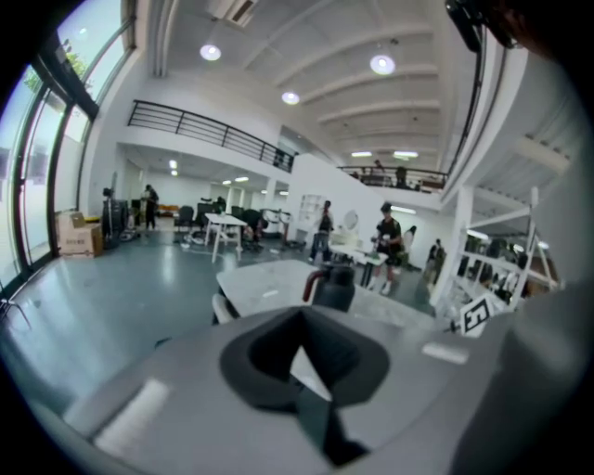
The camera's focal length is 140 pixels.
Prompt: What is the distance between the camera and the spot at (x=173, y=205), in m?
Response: 6.278 m

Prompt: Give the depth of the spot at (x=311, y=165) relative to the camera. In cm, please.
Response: 490.5 cm

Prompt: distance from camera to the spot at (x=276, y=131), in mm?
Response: 4853 mm

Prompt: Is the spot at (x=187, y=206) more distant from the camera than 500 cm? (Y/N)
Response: N

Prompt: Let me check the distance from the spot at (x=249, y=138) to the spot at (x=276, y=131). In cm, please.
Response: 131.3 cm

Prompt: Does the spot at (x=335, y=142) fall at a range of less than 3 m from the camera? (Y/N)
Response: N

